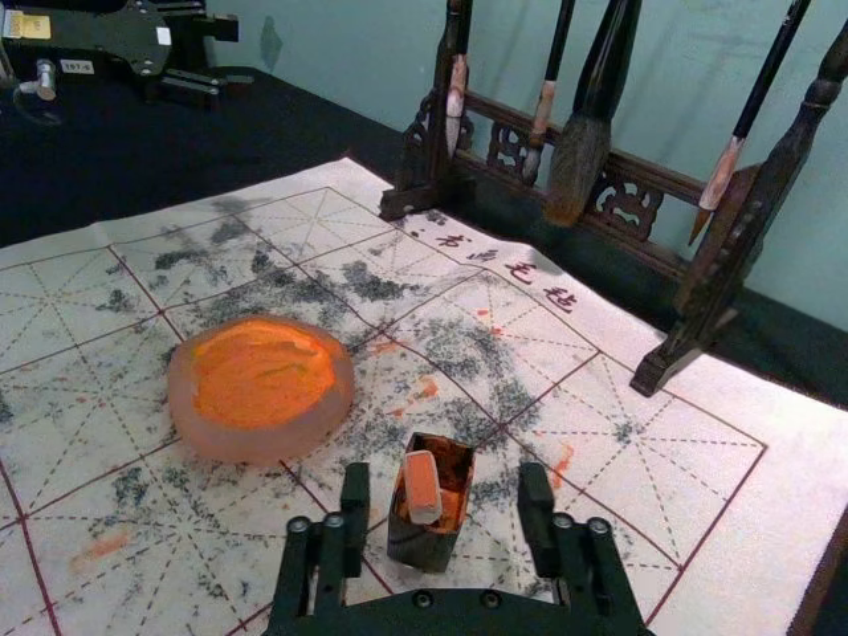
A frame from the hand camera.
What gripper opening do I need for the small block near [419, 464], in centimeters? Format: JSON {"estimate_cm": 1.1}
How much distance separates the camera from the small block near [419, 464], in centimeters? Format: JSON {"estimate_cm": 17.4}
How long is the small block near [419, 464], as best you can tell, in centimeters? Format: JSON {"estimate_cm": 2.4}
